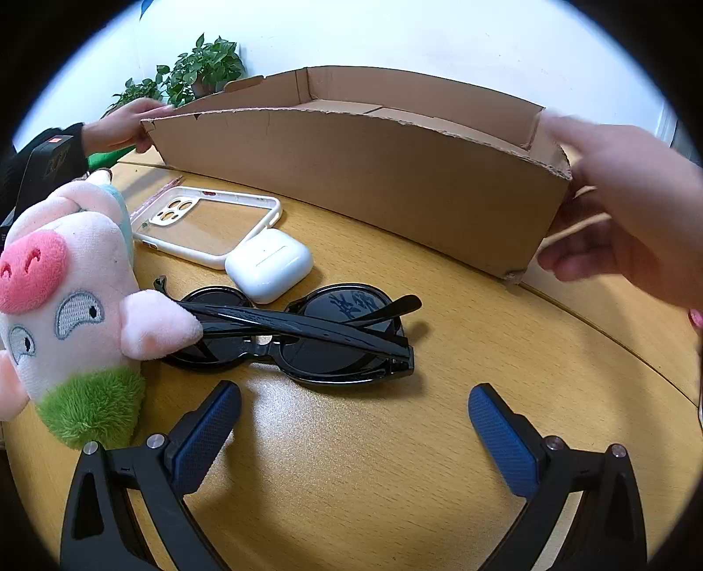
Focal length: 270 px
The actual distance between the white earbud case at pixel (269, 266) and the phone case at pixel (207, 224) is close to 10.0 centimetres.
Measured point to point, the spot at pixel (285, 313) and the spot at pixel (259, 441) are 5.5 centimetres apart.
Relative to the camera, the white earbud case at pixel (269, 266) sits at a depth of 13.2 centimetres.
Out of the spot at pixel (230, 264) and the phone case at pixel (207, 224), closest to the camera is the spot at pixel (230, 264).
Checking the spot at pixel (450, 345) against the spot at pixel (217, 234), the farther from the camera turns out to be the spot at pixel (217, 234).
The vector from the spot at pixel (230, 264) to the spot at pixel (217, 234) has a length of 5.6 centimetres.
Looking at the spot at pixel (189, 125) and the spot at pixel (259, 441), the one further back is the spot at pixel (189, 125).
